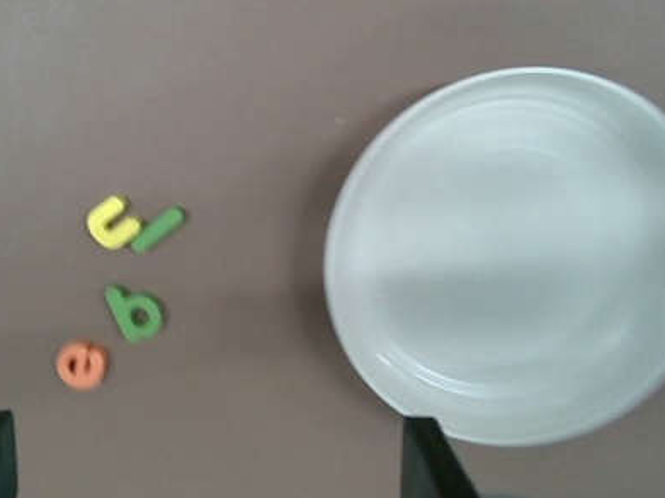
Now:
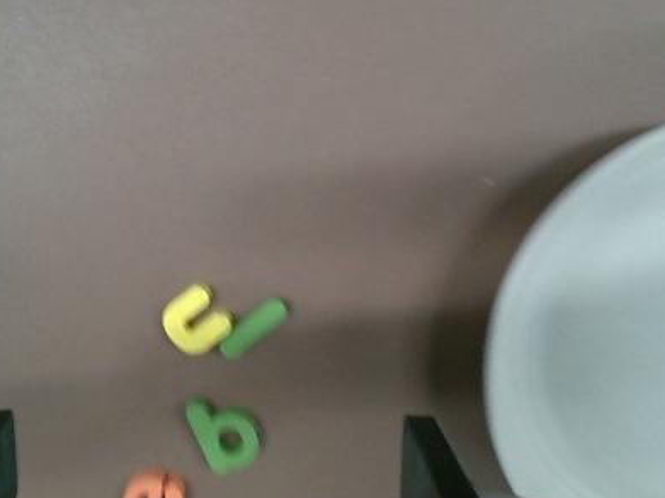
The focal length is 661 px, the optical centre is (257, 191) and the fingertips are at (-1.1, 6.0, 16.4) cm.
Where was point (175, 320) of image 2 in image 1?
[97, 222]
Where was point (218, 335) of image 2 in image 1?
[130, 235]
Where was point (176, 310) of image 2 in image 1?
[98, 214]
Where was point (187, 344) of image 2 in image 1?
[106, 241]
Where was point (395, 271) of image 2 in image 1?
[267, 188]
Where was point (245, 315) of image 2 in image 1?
[151, 220]
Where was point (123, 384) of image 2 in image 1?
[57, 272]
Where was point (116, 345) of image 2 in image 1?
[52, 241]
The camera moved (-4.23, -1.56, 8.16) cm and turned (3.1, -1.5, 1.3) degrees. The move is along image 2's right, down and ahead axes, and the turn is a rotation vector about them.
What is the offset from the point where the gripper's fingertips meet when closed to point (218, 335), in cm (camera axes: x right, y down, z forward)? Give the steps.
In image 1: (130, 235)
Lens distortion: small
Corrected for the turn = (130, 235) rotated by (-3.1, 1.5, -1.3) degrees = (149, 273)
Parallax in x = 149 − 218 = -69 px
Pixels from centre = 149 − 257 = -108 px
Depth = (focal length × move right − pixels from centre × move ahead) ÷ parallax = (661 × (-4.23) − (-108) × 8.16) ÷ (-69) = (-2796.03 − (-881.28)) ÷ (-69) = -1914.75 ÷ (-69) = 27.8 cm
Right of the camera = (x − centre x) × depth ÷ focal length = (218 − 257) × 27.8 ÷ 661 = -1.6 cm
Down from the camera = (y − centre y) × depth ÷ focal length = (335 − 191) × 27.8 ÷ 661 = 6.1 cm
From the fingertips = (right, down, depth) − fingertips = (-1.6, 6.1, 27.8) − (-1.1, 6.0, 16.4) = (-0.5, 0.1, 11.4) cm
Between the fingers? no
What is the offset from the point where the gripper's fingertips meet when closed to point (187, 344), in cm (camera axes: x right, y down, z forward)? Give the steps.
In image 1: (106, 241)
Lens distortion: small
Corrected for the turn = (106, 241) rotated by (-3.1, 1.5, -1.3) degrees = (125, 280)
Parallax in y = 280 − 344 = -64 px
Pixels from centre = 280 − 191 = 89 px
Depth = (focal length × move down − pixels from centre × move ahead) ÷ parallax = (661 × (-1.56) − 89 × 8.16) ÷ (-64) = (-1031.16 − 726.24) ÷ (-64) = -1757.4 ÷ (-64) = 27.5 cm
Right of the camera = (x − centre x) × depth ÷ focal length = (187 − 257) × 27.5 ÷ 661 = -2.9 cm
Down from the camera = (y − centre y) × depth ÷ focal length = (344 − 191) × 27.5 ÷ 661 = 6.4 cm
From the fingertips = (right, down, depth) − fingertips = (-2.9, 6.4, 27.5) − (-1.1, 6.0, 16.4) = (-1.8, 0.4, 11.1) cm
Between the fingers? no
